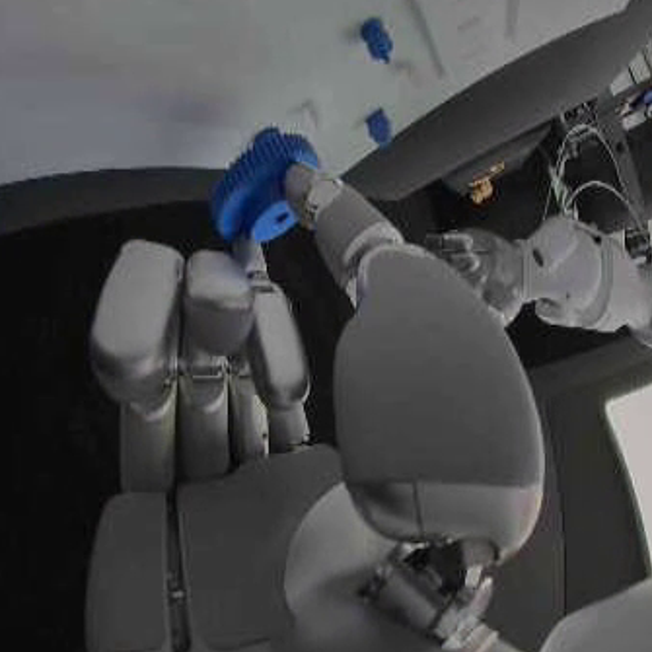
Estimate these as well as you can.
How far would I have to move to get from the spot at [442, 69] to the spot at [302, 65] in a straight line? Reply in plain English. The 3D distance between the spot at [442, 69] and the spot at [302, 65] comes to 131 millimetres.
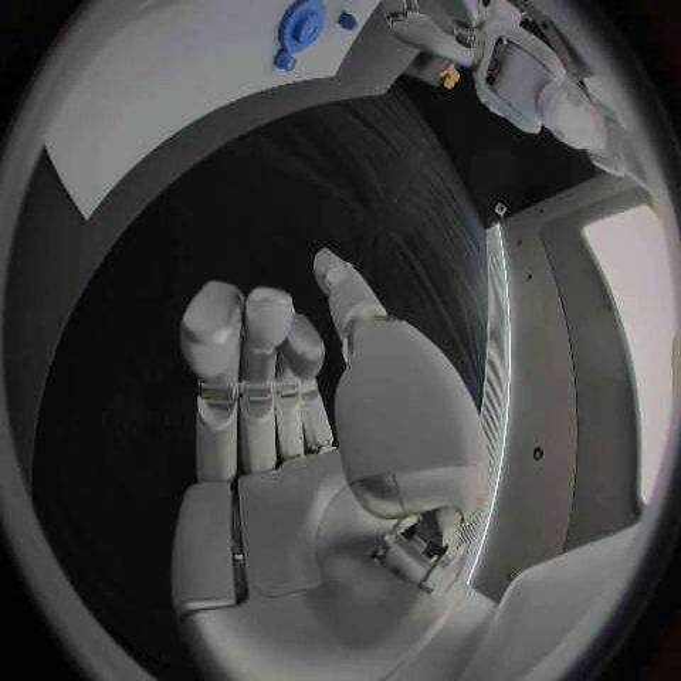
How far would I have to move to get from the spot at [396, 193] to the spot at [397, 212] in a straight line? Reply in plain English. The 3D distance between the spot at [396, 193] and the spot at [397, 212] comes to 119 millimetres.
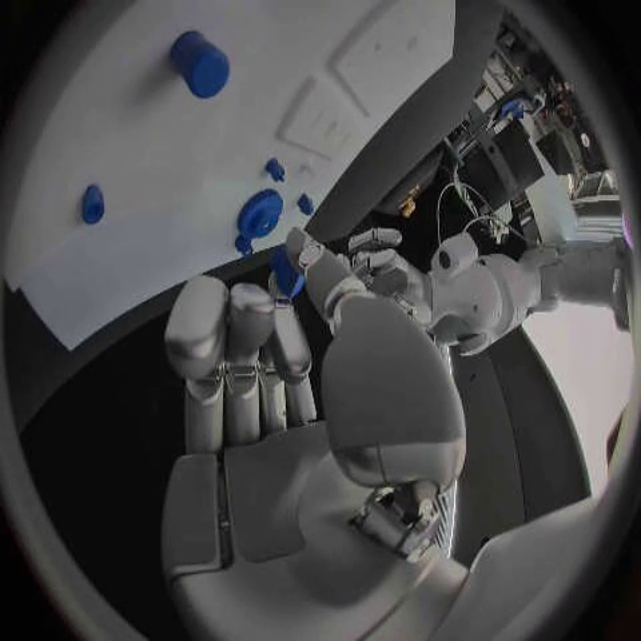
How far would I have to move to get from the spot at [235, 183] to the spot at [184, 218] in a straight line? Reply in plain English. The 3D distance between the spot at [235, 183] and the spot at [184, 218] comes to 52 millimetres.
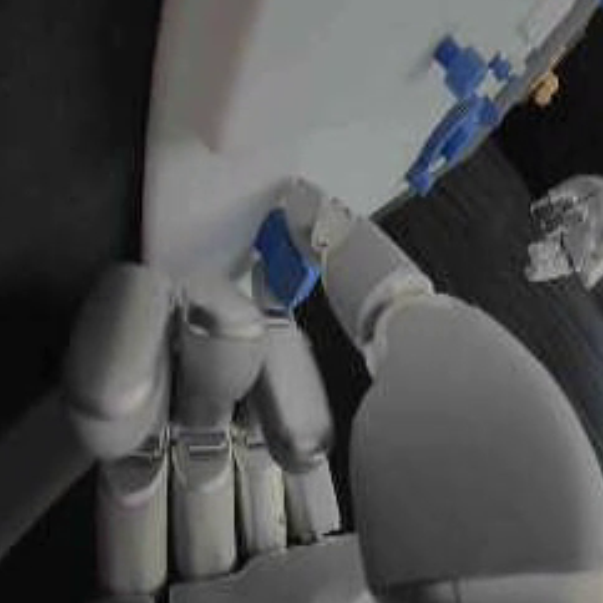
How far would I have to move to get from the spot at [260, 188] to the spot at [232, 95] in a straight line? Reply in plain English. The 3D distance between the spot at [260, 188] and the spot at [232, 95] comes to 53 millimetres.
